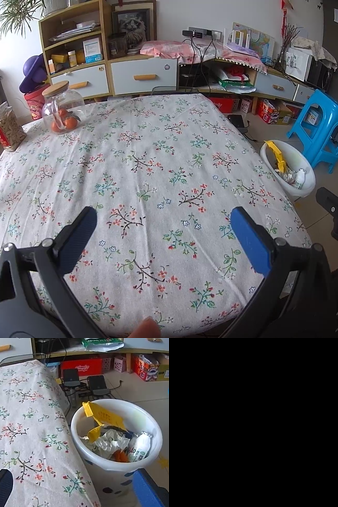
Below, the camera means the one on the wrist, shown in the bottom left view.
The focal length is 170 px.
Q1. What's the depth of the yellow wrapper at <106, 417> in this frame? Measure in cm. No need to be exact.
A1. 36 cm or so.

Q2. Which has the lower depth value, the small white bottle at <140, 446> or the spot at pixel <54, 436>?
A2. It looks like the spot at pixel <54, 436> is nearer.

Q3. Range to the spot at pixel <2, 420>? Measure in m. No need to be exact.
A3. I'd estimate 0.32 m.

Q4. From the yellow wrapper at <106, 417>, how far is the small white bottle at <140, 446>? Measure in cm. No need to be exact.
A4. Roughly 10 cm in a straight line.

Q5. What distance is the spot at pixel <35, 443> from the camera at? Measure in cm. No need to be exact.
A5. It's roughly 28 cm from the lens.

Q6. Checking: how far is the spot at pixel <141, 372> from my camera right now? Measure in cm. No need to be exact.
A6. Close to 111 cm.

